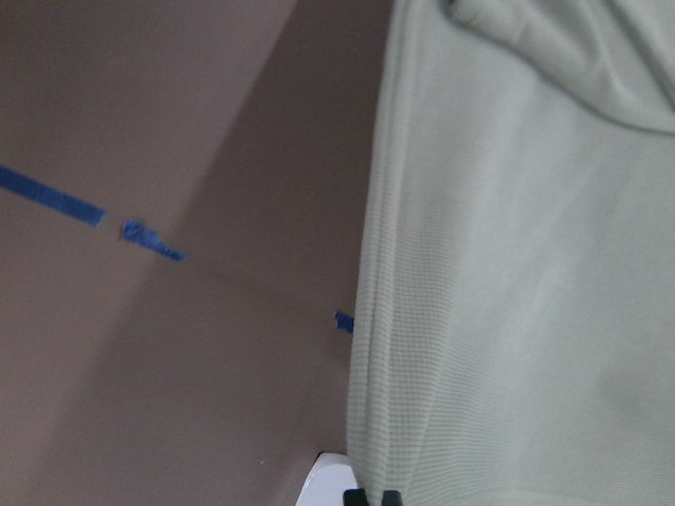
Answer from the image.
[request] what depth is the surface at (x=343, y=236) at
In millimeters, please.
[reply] 304 mm
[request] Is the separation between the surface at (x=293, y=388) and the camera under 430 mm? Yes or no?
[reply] yes
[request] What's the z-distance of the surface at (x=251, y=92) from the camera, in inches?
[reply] 10.8 in
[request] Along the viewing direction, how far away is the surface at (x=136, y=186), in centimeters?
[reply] 26.6 cm
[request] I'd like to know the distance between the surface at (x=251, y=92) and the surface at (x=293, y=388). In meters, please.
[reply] 0.180 m
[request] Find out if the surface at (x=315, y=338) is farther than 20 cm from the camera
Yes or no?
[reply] yes
